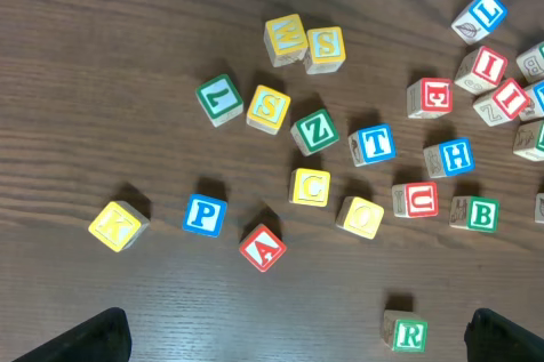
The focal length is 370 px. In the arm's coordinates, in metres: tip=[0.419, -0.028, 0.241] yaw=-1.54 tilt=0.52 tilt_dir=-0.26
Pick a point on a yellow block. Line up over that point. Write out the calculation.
Yellow block: pixel (311, 181)
Spot straight below the gripper: (250, 249)
Gap right in the image ≈ 0.051 m
Gap up in the image ≈ 0.058 m
Image right, in the arm's axes = (cos(yaw), sin(yaw)) = (cos(-1.54), sin(-1.54)) = (0.031, -1.000)
Image up, in the arm's axes = (-sin(yaw), cos(yaw)) = (1.000, 0.031)
Move = gap right · image right + gap up · image up = 0.051 · (0.031, -1.000) + 0.058 · (1.000, 0.031) = (0.060, -0.049) m
Target = tip + move = (0.419, -0.028) + (0.060, -0.049) = (0.479, -0.077) m
Distance to move = √(0.060² + (-0.049)²) = 0.077 m
Lined up already (within 0.02 m)? 0.077 ≥ 0.02, so no
